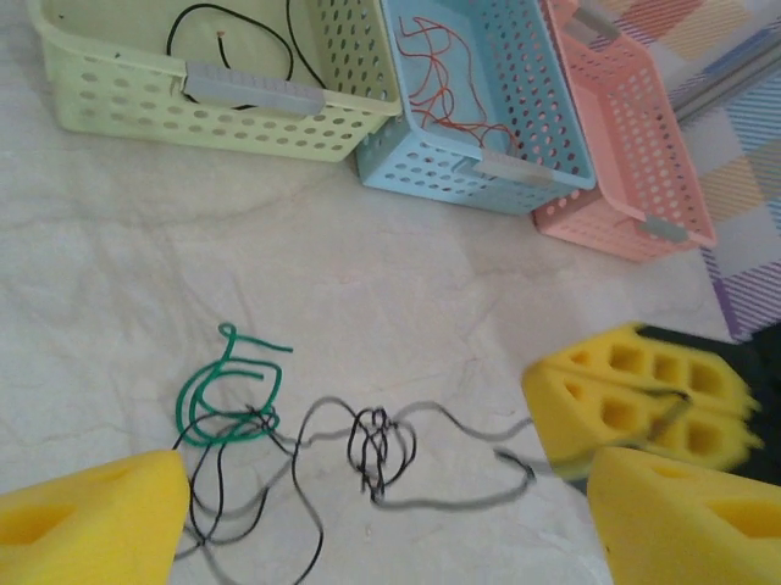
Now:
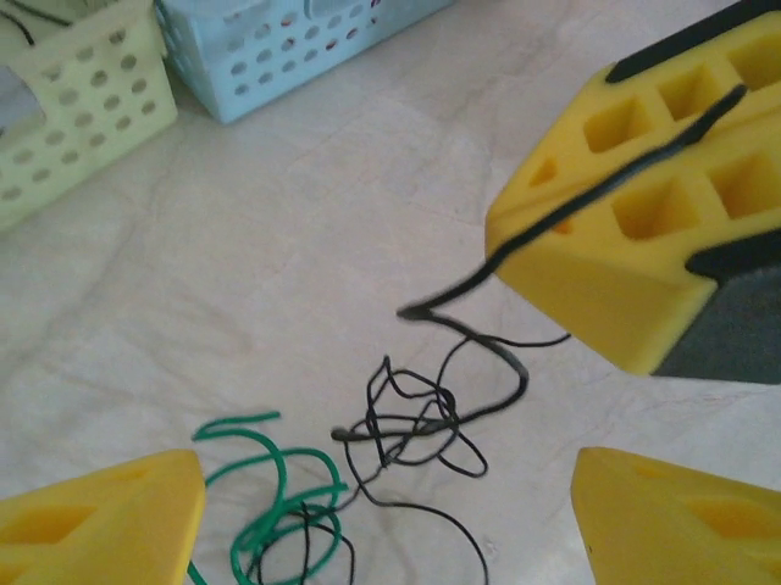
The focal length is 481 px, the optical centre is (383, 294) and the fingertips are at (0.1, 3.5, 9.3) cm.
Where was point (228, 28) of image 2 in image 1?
[418, 148]
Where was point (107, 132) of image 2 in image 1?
[309, 143]
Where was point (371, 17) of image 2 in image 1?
[474, 191]
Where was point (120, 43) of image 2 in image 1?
[363, 115]
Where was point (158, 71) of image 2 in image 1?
[360, 136]
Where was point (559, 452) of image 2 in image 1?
[437, 504]
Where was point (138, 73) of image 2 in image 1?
[353, 131]
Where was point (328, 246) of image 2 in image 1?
[378, 291]
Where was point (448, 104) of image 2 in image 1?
[482, 265]
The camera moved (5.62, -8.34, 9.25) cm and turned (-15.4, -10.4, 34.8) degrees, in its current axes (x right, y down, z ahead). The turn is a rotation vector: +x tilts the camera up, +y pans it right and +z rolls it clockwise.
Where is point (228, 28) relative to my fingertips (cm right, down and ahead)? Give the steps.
Match in image 1: (418, 148)
Lens distortion: small
Corrected for the turn = (418, 148) rotated by (15.4, 10.4, -34.8) degrees = (367, -25)
Shift in x = 367 - 228 = 139 px
Pixels from centre = 367 - 383 = -16 px
Depth = (focal length · move right - pixels from centre · move ahead) / shift = (481 · 5.62 - (-16) · 9.25) / 139 = (2703.22 - (-148)) / 139 = 2851.22 / 139 = 20.5 cm
Right of the camera ≈ -6.7 cm
Down from the camera ≈ -11.5 cm
Offset = (right, down, depth) - fingertips = (-6.7, -11.5, 20.5) - (0.1, 3.5, 9.3) = (-6.8, -15.0, 11.2) cm
Between the fingers? no
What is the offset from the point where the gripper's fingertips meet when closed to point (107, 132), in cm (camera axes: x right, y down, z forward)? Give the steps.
Match in image 1: (309, 143)
Lens distortion: small
Corrected for the turn = (309, 143) rotated by (15.4, 10.4, -34.8) degrees = (270, 52)
Shift in x = 270 - 107 = 163 px
Pixels from centre = 270 - 383 = -113 px
Depth = (focal length · move right - pixels from centre · move ahead) / shift = (481 · 5.62 - (-113) · 9.25) / 163 = (2703.22 - (-1045.25)) / 163 = 3748.47 / 163 = 23.0 cm
Right of the camera ≈ -13.3 cm
Down from the camera ≈ -7.9 cm
Offset = (right, down, depth) - fingertips = (-13.3, -7.9, 23.0) - (0.1, 3.5, 9.3) = (-13.4, -11.4, 13.7) cm
Between the fingers? no
